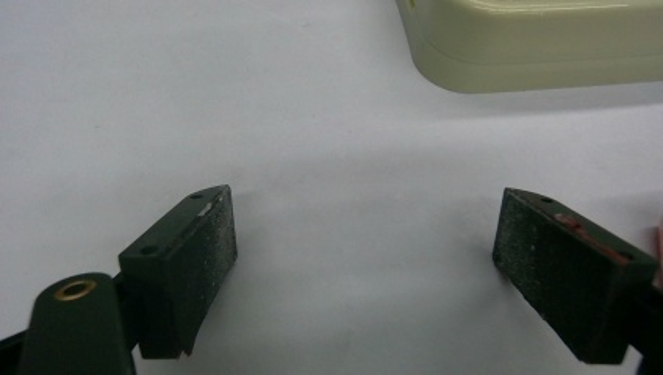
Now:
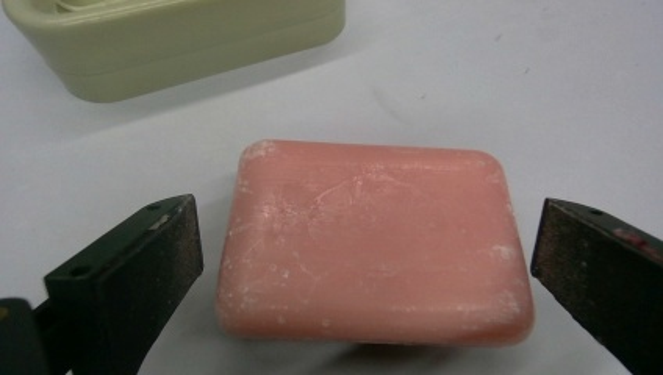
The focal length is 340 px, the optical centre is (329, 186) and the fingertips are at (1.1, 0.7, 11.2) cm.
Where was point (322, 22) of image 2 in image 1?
out of view
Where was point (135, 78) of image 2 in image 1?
[506, 76]
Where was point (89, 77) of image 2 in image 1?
[473, 65]
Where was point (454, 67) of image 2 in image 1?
out of view
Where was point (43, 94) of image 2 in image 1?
[397, 72]
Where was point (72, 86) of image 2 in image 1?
[433, 71]
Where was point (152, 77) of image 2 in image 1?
[520, 78]
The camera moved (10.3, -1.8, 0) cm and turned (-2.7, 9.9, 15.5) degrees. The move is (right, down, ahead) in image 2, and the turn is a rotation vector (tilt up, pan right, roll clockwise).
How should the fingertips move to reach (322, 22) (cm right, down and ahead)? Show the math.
In image 1: out of view, so can't triangulate
Estimated depth: about 14.2 cm
Right of the camera = (x - centre x) * depth / focal length = (322 - 329) * 14.2 / 340 = -0.3 cm
Down from the camera = (y - centre y) * depth / focal length = (22 - 186) * 14.2 / 340 = -6.8 cm
Offset = (right, down, depth) - fingertips = (-0.3, -6.8, 14.2) - (1.1, 0.7, 11.2) = (-1.4, -7.5, 3.0) cm
Between the fingers? no
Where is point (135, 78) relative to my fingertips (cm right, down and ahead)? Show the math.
In image 1: (506, 76)
Lens distortion: small
Corrected for the turn = (506, 76) rotated by (2.7, -9.9, -15.5) degrees = (405, 32)
Shift in x = 405 - 135 = 270 px
Pixels from centre = 405 - 329 = 76 px
Depth = (focal length * move right - pixels from centre * move ahead) / shift = (340 * 10.3 - 76 * 0) / 270 = (3502 - 0) / 270 = 3502 / 270 = 13.0 cm
Right of the camera = (x - centre x) * depth / focal length = (135 - 329) * 13.0 / 340 = -7.4 cm
Down from the camera = (y - centre y) * depth / focal length = (78 - 186) * 13.0 / 340 = -4.1 cm
Offset = (right, down, depth) - fingertips = (-7.4, -4.1, 13.0) - (1.1, 0.7, 11.2) = (-8.5, -4.8, 1.8) cm
Between the fingers? no
